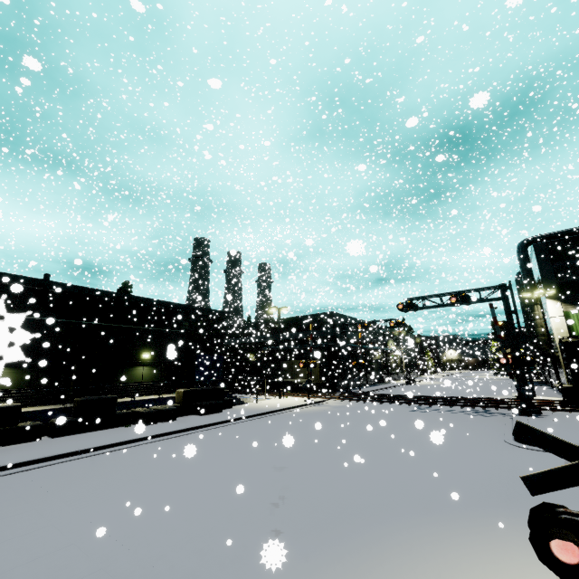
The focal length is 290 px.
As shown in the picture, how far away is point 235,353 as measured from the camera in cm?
5216

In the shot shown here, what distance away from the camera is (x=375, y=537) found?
6.32 meters

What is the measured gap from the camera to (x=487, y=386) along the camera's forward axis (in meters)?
44.9

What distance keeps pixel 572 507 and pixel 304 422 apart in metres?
13.7

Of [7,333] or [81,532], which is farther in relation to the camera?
[81,532]

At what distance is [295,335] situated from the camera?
4519cm

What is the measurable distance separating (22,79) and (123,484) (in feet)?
36.8

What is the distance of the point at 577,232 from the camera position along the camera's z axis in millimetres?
28344

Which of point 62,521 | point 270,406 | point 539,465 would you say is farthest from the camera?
point 270,406

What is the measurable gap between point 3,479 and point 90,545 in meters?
7.14

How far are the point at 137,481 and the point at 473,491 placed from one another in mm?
10597

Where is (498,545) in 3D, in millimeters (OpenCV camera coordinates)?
(4313, 5287, 5988)

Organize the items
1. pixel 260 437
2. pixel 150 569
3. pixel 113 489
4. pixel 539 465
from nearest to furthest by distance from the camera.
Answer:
pixel 150 569 < pixel 113 489 < pixel 539 465 < pixel 260 437

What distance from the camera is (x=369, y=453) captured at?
1230 cm

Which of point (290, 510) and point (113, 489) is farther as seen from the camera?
point (113, 489)

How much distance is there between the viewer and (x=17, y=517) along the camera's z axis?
24.7 feet

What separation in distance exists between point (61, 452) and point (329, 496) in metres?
11.5

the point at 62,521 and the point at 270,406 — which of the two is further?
the point at 270,406

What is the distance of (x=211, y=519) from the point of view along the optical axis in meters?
7.20

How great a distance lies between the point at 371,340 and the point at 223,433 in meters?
41.2

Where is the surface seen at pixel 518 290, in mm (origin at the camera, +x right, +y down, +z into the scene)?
(32579, 193, 41125)

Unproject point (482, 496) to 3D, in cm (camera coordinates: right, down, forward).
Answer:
(547, 585, 820)

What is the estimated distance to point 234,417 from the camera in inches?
787
